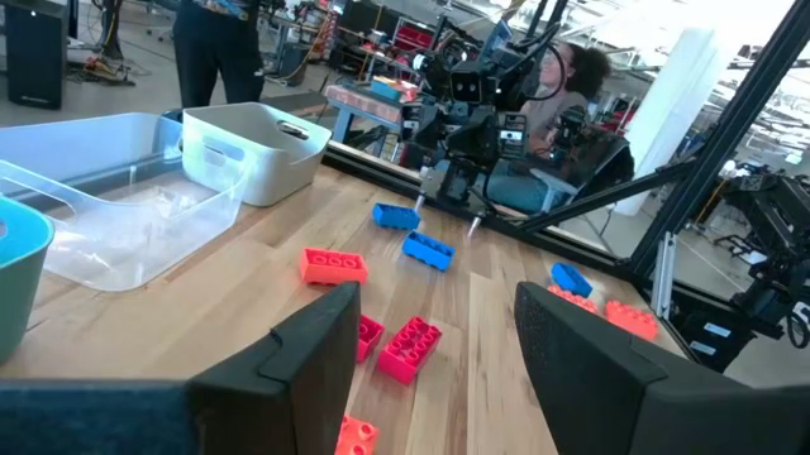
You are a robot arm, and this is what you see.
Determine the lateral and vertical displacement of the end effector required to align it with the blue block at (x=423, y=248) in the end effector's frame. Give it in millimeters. 8 mm to the right / 146 mm down
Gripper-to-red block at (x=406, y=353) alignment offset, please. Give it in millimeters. 12 mm to the left / 152 mm down
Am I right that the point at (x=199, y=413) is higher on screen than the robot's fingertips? no
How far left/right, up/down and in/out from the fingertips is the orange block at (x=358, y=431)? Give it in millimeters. 40 mm to the left / 145 mm down / 96 mm forward
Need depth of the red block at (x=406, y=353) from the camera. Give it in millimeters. 333 mm
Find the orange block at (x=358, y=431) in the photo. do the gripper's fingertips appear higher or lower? higher
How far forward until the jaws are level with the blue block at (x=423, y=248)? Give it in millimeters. 396 mm
